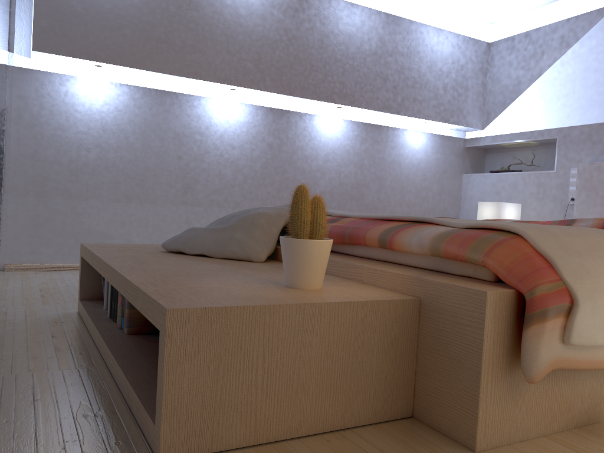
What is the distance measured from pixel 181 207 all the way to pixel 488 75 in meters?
3.19

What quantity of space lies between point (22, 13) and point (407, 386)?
11.0 feet

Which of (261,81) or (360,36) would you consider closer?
(261,81)

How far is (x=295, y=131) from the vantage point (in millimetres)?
4313

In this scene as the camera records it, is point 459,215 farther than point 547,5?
Yes

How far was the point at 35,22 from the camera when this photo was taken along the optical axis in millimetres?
3168

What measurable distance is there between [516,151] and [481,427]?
441cm

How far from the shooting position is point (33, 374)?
1.48 meters

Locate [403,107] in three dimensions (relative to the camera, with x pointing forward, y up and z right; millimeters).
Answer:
(4561, 1042, 887)

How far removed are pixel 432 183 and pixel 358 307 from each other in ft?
13.2

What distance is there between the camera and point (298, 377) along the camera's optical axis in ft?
3.82

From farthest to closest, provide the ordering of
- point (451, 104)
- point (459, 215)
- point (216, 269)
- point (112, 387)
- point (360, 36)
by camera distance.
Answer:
1. point (459, 215)
2. point (451, 104)
3. point (360, 36)
4. point (216, 269)
5. point (112, 387)

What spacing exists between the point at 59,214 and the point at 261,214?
6.76 ft

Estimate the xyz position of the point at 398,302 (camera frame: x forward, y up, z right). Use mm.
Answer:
(1289, -187, 238)

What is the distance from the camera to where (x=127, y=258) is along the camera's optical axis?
1837mm

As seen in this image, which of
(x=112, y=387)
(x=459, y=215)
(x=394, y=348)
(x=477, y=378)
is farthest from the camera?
(x=459, y=215)

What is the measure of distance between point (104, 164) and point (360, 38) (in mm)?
2259

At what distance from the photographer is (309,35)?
4073 millimetres

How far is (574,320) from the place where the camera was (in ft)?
3.87

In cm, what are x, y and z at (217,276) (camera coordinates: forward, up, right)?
(151, -14, -24)

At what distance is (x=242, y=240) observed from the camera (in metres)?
1.97

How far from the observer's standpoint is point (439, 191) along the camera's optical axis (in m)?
5.11

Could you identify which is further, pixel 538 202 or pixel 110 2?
pixel 538 202
